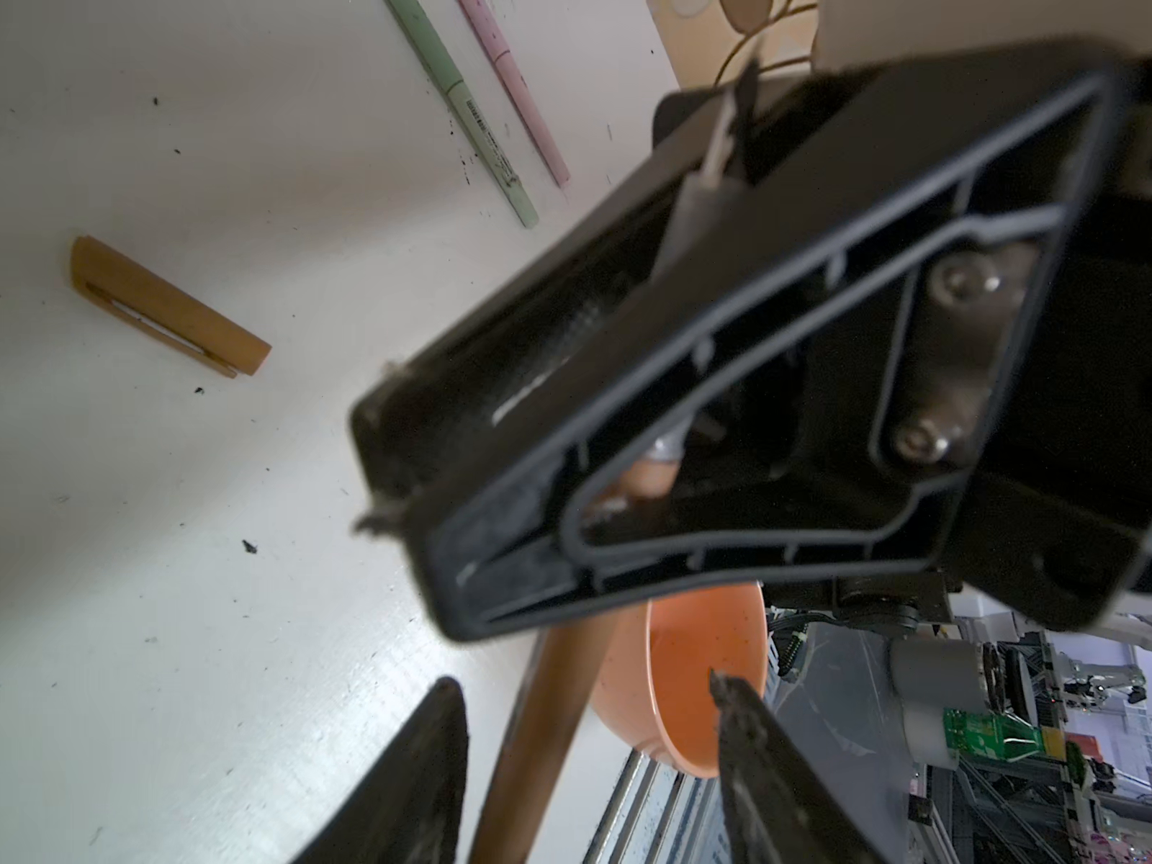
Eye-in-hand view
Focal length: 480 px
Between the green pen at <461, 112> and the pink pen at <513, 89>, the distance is 55 millimeters.
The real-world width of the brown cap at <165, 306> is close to 18 millimeters.
